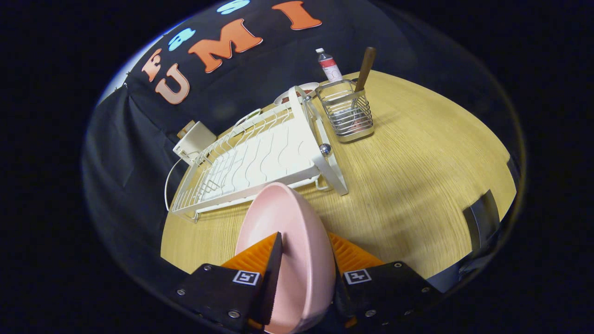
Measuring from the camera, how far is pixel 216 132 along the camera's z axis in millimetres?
799

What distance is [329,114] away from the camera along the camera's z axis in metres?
0.202

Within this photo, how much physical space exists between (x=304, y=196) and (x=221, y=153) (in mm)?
410

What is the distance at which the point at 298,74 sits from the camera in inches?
21.96

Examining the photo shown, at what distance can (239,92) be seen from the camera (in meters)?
0.609

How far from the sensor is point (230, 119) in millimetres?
737

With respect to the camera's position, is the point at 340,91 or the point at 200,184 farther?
the point at 200,184

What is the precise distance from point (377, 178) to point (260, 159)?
23.9 cm

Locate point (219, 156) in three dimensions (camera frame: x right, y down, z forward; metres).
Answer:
(-0.274, -0.063, 0.452)

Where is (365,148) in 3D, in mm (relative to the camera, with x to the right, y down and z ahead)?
(97, -43, 214)

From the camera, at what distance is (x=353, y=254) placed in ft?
0.300

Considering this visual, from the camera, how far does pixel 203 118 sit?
2.314ft

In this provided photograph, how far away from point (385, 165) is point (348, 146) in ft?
0.241

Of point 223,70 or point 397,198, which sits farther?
point 223,70

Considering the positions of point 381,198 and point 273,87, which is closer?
point 381,198

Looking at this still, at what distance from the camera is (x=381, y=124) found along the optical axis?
230 millimetres

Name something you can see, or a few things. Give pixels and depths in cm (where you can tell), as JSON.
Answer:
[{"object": "light wooden table", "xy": [417, 158], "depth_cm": 16.0}, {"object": "dish rack", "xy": [260, 158], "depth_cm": 32.2}, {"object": "white box", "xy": [195, 139], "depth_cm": 51.5}, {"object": "plate", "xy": [288, 218]}, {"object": "small bottle", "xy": [329, 66], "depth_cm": 39.5}, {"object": "black cloth wall", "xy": [138, 139]}]

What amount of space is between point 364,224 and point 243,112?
0.805 metres
